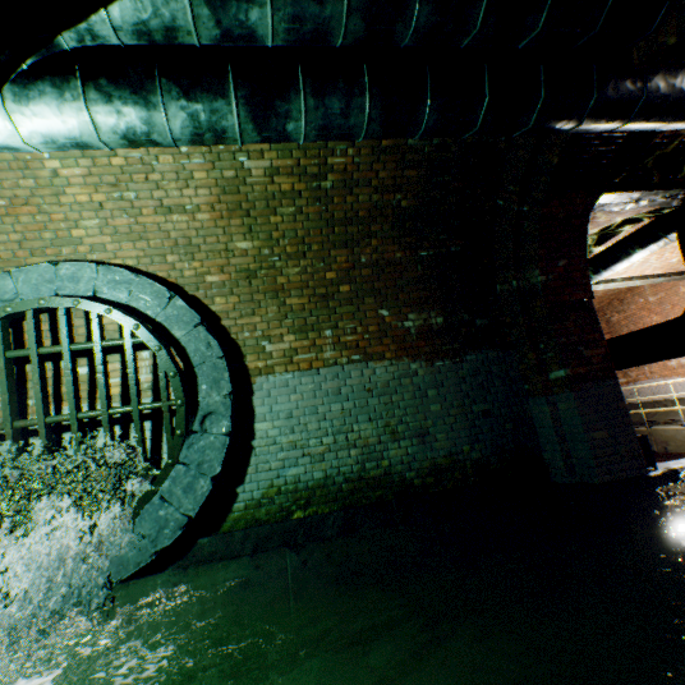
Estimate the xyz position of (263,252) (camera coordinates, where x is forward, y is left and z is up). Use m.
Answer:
(5.00, 0.97, 1.12)

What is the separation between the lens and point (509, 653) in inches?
111

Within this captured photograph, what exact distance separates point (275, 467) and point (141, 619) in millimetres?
1775

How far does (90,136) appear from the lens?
2874mm

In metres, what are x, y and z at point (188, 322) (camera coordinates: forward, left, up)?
(4.69, 1.77, 0.24)

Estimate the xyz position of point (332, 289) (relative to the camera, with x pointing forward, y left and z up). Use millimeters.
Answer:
(5251, 126, 694)

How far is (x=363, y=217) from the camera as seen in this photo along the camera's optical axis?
16.7 feet

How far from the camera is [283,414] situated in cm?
496

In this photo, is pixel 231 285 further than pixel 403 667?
Yes

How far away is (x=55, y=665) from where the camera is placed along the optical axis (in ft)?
11.0

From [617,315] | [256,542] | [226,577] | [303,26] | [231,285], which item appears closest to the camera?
[303,26]

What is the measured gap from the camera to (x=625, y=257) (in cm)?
924

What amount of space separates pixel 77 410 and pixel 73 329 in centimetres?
87

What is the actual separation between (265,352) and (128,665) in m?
3.03

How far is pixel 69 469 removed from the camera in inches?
178

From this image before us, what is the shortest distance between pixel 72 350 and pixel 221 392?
1590mm

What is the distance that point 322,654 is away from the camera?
3.18 meters

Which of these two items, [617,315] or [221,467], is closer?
[221,467]

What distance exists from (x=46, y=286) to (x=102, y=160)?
4.97ft

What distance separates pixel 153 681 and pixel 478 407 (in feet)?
13.6

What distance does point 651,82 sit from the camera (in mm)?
3455

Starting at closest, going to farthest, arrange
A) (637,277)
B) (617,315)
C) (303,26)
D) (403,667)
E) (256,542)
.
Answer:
(303,26) < (403,667) < (256,542) < (637,277) < (617,315)

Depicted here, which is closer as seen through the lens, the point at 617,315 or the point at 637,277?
the point at 637,277
